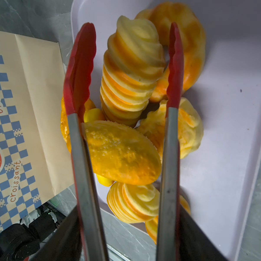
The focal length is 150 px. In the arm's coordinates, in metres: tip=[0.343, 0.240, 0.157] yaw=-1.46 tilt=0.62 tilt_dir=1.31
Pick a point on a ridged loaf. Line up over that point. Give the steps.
Ridged loaf: pixel (130, 74)
Where the gripper would land: (161, 165)
Gap right in the image ≈ -0.032 m
Gap up in the image ≈ 0.082 m
Image right, in the arm's axes = (cos(yaw), sin(yaw)) = (cos(-1.46), sin(-1.46)) = (0.111, -0.994)
Image up, in the arm's axes = (-sin(yaw), cos(yaw)) = (0.994, 0.111)
Move = gap right × image right + gap up × image up = -0.032 × (0.111, -0.994) + 0.082 × (0.994, 0.111) = (0.078, 0.041) m
Target = tip + move = (0.343, 0.240) + (0.078, 0.041) = (0.421, 0.281) m
Distance to move = √(0.078² + 0.041²) = 0.088 m
Lined up already (within 0.02 m)? 0.088 ≥ 0.02, so no
